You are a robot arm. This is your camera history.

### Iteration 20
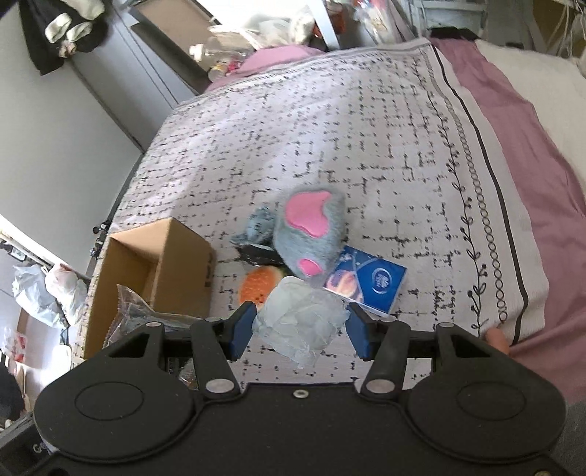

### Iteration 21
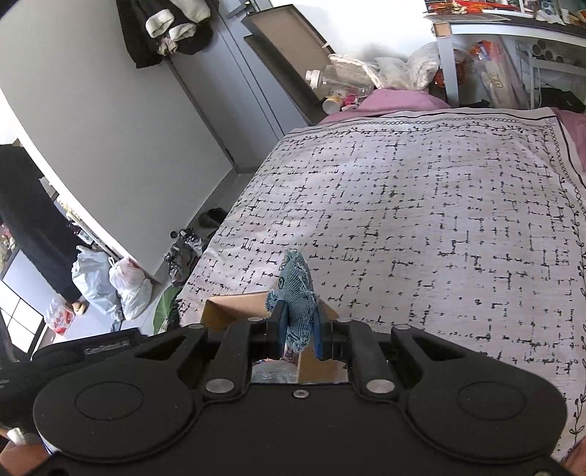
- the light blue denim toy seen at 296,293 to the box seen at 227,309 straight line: 251 mm
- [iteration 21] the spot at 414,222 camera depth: 385 mm
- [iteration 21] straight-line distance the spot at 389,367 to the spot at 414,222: 358 mm
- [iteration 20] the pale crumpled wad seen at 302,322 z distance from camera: 123 mm
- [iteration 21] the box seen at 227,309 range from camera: 354 mm
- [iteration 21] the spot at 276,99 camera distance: 1281 mm
